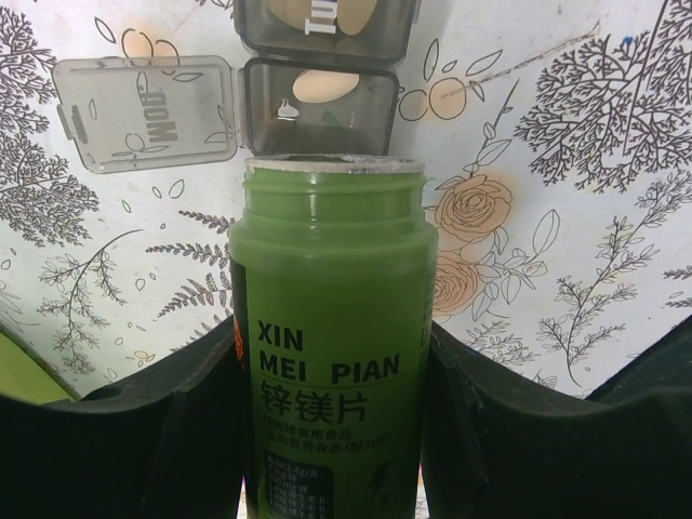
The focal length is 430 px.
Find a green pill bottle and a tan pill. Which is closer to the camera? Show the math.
Green pill bottle: pixel (335, 242), depth: about 8.1 cm
Tan pill: pixel (316, 85), depth: about 10.7 cm
Comparison: 8.1 < 10.7
Closer: green pill bottle
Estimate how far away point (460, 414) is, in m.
0.081
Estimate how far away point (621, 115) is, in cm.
12.6
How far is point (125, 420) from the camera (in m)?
0.055
